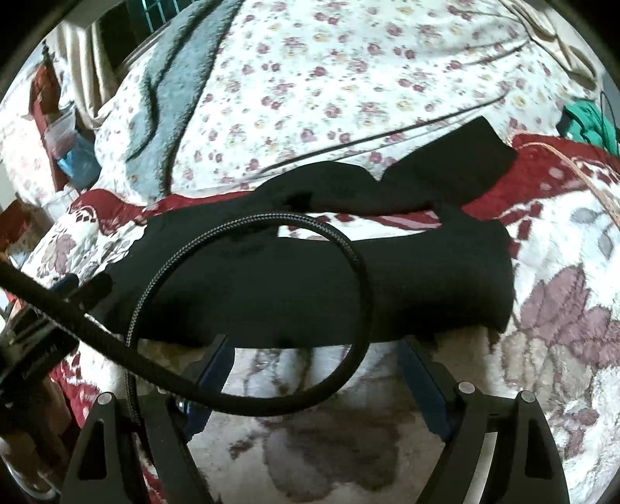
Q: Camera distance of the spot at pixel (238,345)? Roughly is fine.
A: 17 centimeters
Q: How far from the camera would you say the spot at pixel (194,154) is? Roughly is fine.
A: 44 centimeters
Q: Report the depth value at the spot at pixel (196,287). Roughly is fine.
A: 19 centimeters
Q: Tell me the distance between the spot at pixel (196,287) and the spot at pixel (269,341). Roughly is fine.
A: 8 centimeters
